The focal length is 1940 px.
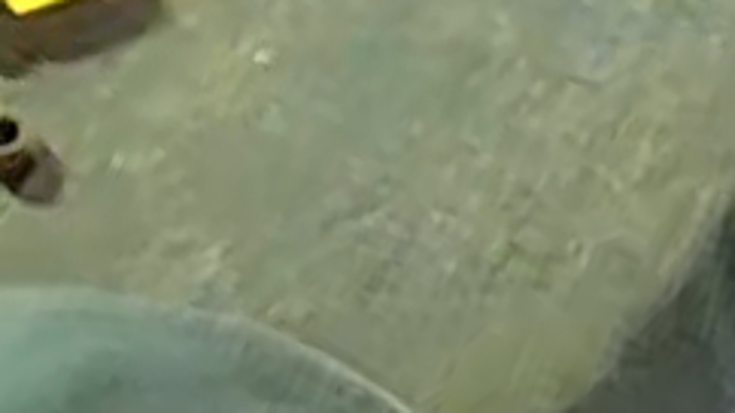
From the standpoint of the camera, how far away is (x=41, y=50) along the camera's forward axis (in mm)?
494

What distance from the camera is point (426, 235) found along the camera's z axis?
0.470m

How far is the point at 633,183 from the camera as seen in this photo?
47.7cm

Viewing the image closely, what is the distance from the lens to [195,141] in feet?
1.581

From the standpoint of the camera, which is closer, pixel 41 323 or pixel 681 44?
pixel 41 323

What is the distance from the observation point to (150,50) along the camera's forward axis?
492mm

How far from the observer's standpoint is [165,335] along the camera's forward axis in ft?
1.363

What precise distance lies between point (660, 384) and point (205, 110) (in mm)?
263

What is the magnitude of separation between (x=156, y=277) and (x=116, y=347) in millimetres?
53

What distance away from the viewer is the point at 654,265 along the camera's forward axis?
0.473 m

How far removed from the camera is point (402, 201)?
472 millimetres

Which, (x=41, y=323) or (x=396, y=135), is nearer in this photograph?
(x=41, y=323)

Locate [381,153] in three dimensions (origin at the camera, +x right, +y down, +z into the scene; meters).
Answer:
(0.003, -0.013, 0.476)

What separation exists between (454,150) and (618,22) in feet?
0.181

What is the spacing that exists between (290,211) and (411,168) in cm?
3.1

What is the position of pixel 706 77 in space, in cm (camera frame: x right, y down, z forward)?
(8.6, -3.3, 48.7)

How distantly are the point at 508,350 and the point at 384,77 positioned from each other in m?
0.076

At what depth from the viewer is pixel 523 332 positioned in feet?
1.525

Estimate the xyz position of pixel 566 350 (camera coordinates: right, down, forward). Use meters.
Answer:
(0.048, 0.035, 0.465)

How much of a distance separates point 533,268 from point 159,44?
110 mm

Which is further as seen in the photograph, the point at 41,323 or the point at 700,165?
the point at 700,165
